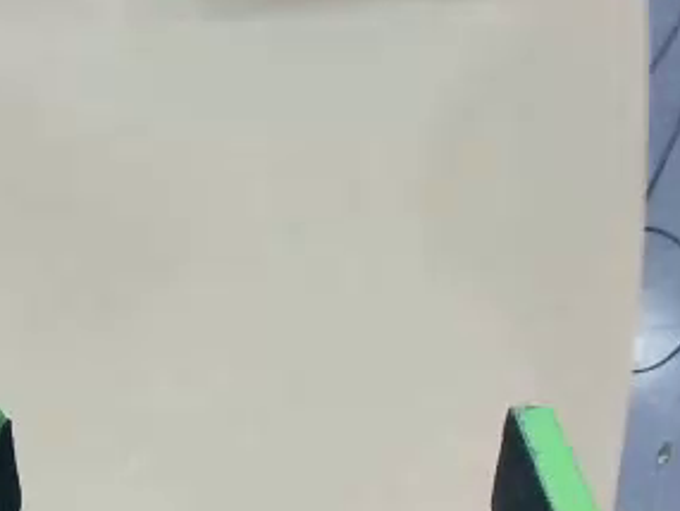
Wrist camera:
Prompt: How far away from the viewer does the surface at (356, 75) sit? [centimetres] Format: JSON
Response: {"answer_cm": 44.0}

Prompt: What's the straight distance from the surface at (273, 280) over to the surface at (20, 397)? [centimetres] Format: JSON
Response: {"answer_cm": 16.4}

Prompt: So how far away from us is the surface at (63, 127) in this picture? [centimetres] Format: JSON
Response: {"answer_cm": 45.0}

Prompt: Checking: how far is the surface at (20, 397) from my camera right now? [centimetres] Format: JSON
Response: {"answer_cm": 47.1}

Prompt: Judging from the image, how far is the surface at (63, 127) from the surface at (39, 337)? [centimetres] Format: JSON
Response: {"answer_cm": 11.9}

